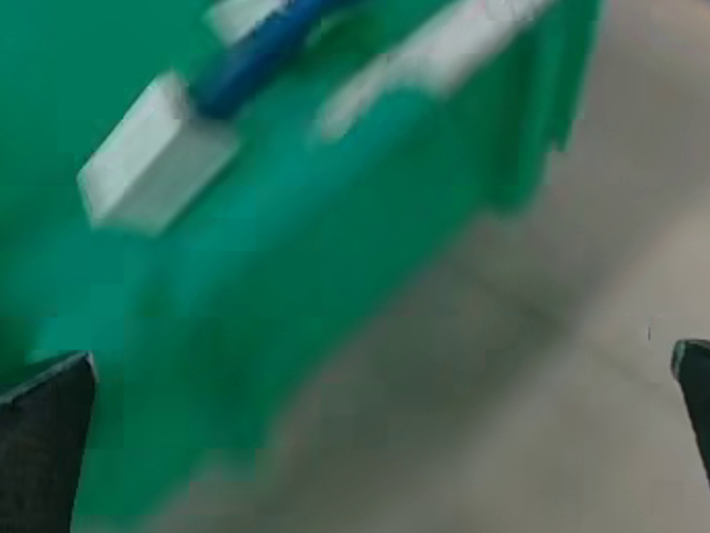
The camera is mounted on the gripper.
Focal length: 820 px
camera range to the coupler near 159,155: 17.0cm
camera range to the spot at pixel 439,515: 16.0cm
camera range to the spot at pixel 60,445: 8.5cm
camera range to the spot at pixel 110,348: 11.1cm
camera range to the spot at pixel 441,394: 17.5cm
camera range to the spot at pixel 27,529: 7.6cm
